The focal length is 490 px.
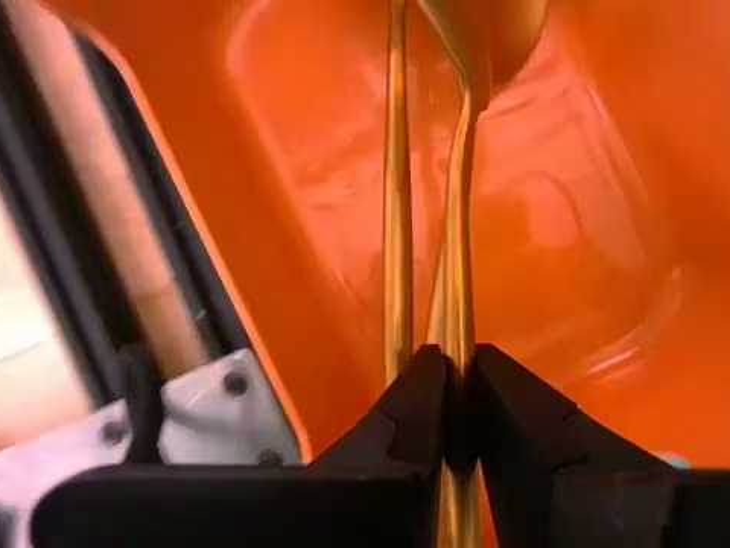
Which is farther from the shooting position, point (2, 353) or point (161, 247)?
point (2, 353)

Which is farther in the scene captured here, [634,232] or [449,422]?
[634,232]

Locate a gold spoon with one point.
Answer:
(479,47)

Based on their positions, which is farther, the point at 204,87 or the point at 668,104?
the point at 204,87

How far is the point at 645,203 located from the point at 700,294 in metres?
0.037

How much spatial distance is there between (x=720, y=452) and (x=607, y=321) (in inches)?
2.18

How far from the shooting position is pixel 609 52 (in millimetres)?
154

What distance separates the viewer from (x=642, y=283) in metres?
0.171

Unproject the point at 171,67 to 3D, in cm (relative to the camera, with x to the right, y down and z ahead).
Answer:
(-6.5, -7.0, 17.3)

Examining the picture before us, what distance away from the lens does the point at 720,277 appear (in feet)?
0.505

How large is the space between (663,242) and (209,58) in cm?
18.0

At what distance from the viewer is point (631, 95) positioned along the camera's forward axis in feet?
0.503

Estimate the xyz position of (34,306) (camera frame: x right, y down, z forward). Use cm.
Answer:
(-14.9, 1.5, 23.5)

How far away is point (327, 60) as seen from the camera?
0.615 ft

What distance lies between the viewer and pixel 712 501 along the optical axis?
33 millimetres

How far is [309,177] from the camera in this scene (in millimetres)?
193

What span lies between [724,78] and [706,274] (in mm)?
71

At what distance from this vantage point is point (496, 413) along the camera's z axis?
0.079 m
